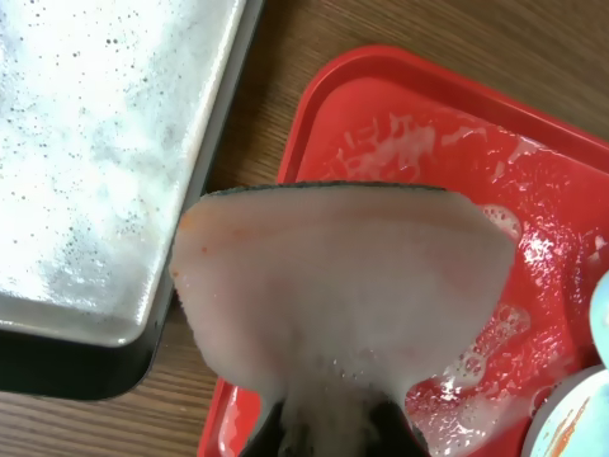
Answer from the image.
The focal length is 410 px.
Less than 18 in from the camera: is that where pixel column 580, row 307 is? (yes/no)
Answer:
Yes.
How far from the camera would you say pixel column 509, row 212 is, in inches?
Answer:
Estimated at 10.7 in.
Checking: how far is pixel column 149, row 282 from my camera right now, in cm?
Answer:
Roughly 23.3 cm.
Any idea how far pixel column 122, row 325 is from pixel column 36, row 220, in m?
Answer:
That's roughly 0.070 m.
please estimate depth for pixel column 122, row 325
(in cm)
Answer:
I'd say 23.7 cm.
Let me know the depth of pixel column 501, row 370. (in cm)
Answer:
It's 30.7 cm away.
